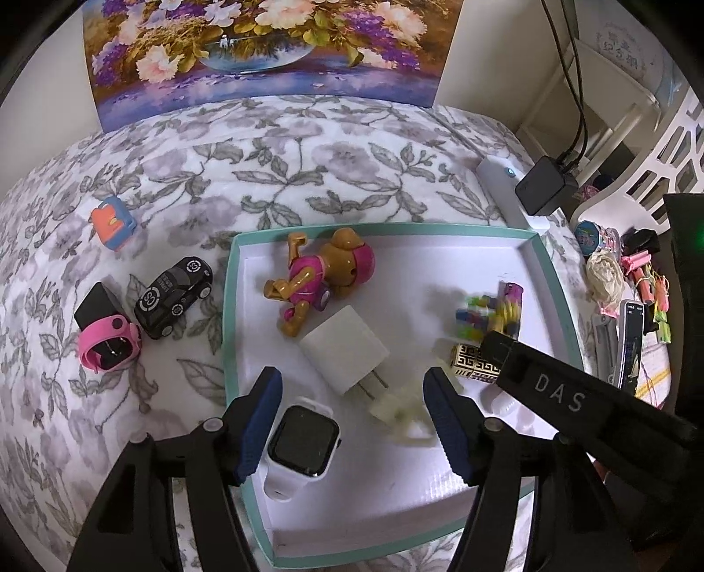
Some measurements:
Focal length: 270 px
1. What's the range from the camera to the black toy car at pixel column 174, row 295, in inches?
6.5 inches
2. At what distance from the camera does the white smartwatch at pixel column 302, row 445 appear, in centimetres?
11.4 centimetres
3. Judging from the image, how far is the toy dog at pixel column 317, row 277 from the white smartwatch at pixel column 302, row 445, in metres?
0.101 metres
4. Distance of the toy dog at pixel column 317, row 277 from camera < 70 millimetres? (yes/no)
no
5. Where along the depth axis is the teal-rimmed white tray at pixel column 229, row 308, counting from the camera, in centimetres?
16.4 centimetres
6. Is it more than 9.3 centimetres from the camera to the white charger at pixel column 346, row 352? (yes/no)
yes
